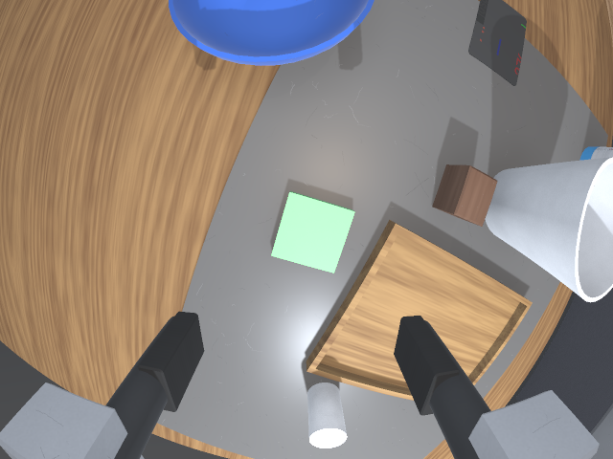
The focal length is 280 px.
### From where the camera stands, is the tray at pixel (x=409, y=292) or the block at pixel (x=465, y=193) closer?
the block

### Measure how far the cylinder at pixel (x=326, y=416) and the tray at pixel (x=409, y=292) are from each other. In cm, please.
approximately 11.8 cm

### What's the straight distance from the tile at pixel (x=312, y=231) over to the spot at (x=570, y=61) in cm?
approximately 32.8 cm

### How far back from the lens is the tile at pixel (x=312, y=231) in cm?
approximately 18.8 cm

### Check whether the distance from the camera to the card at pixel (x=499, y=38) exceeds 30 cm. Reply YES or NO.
NO

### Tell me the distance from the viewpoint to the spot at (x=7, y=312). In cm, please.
approximately 21.4 cm

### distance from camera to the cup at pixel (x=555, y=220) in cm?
approximately 11.0 cm

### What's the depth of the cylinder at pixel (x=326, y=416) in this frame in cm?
approximately 18.7 cm

